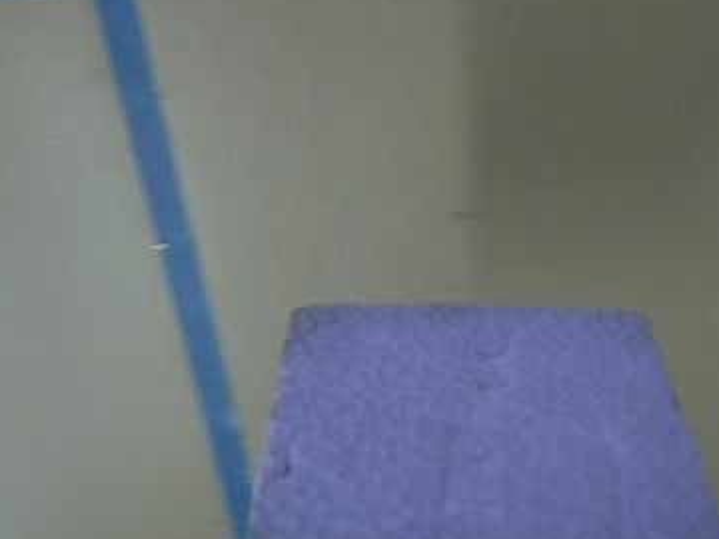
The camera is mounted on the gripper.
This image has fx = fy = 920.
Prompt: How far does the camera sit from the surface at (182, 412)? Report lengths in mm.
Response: around 270 millimetres

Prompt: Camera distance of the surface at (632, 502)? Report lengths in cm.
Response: around 11 centimetres

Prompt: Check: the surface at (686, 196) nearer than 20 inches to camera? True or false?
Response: true

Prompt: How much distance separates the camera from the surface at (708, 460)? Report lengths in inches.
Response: around 11 inches

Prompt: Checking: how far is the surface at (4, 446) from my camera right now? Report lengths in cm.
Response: around 28 centimetres

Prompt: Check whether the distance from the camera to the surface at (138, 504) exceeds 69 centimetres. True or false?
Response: false

